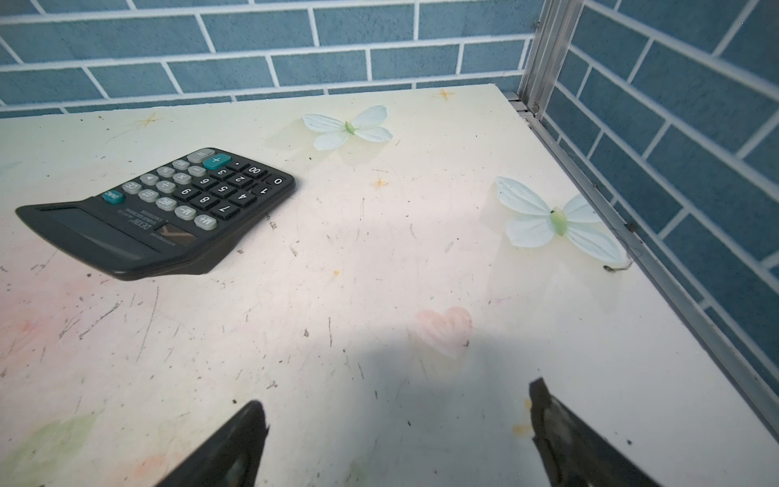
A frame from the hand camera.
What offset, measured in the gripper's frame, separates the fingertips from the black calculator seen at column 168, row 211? left 170 millimeters, up 22 millimeters and forward 140 millimeters
